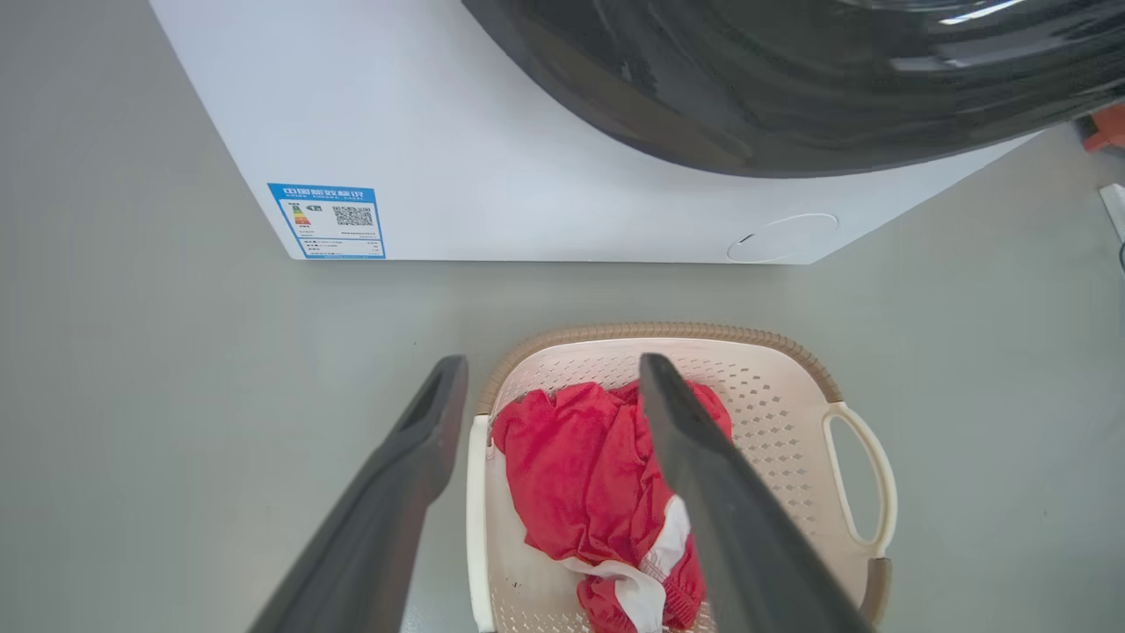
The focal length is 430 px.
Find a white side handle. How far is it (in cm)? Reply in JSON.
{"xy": [838, 410], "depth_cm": 33.6}
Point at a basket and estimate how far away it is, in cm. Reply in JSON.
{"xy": [775, 388], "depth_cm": 37.4}
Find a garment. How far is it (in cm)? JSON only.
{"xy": [603, 512], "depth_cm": 34.3}
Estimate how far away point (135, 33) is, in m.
0.449
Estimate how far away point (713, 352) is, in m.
0.357
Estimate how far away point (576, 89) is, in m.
0.191
